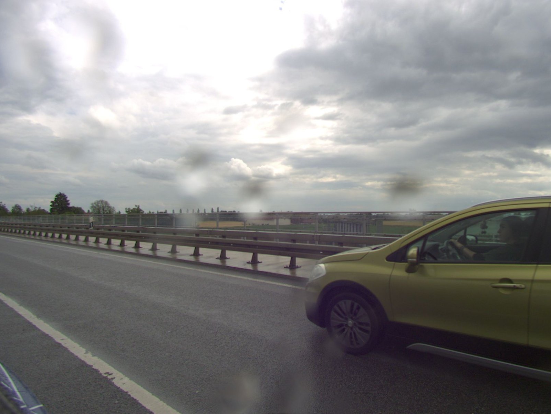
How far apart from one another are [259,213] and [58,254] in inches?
304

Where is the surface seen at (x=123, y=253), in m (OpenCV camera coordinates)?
(-5.44, 1.62, 12.35)

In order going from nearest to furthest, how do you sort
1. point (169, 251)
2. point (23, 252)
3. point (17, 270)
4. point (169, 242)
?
point (17, 270) < point (169, 242) < point (169, 251) < point (23, 252)

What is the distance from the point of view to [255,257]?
1021cm

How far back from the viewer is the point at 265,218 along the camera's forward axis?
1325cm

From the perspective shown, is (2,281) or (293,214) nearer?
(2,281)

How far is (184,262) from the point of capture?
390 inches

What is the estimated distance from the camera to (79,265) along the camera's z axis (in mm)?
9992

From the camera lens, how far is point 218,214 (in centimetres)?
1525

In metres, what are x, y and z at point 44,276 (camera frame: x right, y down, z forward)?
(-5.48, 1.61, 8.21)

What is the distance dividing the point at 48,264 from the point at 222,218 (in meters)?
6.54

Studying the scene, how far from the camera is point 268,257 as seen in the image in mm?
10039

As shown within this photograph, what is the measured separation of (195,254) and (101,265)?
2.62 meters

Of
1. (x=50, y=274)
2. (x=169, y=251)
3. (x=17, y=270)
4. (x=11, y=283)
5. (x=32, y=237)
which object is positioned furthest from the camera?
(x=32, y=237)

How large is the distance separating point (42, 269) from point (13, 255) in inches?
191

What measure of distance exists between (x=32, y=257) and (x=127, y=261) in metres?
4.33

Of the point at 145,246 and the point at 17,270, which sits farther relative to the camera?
the point at 145,246

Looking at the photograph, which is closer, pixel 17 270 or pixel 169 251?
pixel 17 270

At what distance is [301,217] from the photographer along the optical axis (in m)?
12.2

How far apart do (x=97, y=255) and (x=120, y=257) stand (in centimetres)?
125

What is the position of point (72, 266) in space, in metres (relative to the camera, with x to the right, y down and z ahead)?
(-5.78, 1.63, 9.84)

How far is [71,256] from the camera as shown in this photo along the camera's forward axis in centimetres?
1209

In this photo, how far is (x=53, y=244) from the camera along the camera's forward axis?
17358 mm
